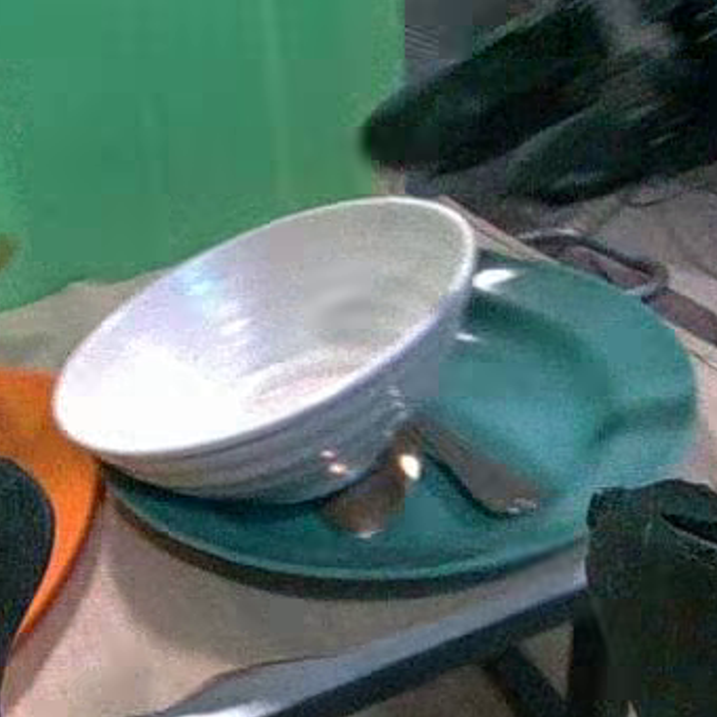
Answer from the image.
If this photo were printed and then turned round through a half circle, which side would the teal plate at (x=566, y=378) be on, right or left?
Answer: left
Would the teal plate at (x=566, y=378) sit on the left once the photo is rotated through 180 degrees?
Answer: yes
